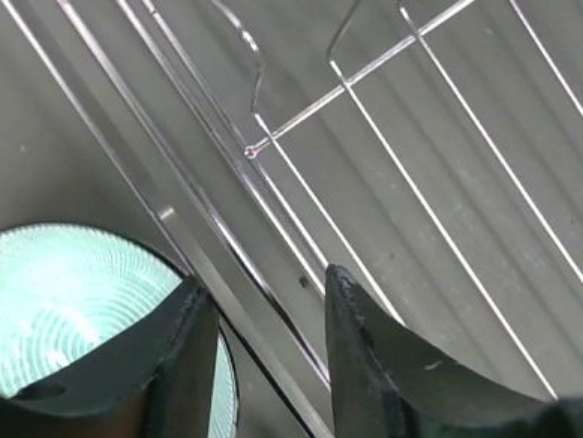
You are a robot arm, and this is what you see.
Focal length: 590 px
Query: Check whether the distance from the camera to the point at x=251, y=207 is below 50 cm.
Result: Yes.
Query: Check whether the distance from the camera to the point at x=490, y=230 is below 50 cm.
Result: Yes.
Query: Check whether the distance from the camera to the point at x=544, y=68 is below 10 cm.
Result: No.
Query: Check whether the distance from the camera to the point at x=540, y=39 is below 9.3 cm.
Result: No.
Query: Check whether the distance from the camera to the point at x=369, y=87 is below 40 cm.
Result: Yes.
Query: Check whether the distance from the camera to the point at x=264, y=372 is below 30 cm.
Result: Yes.
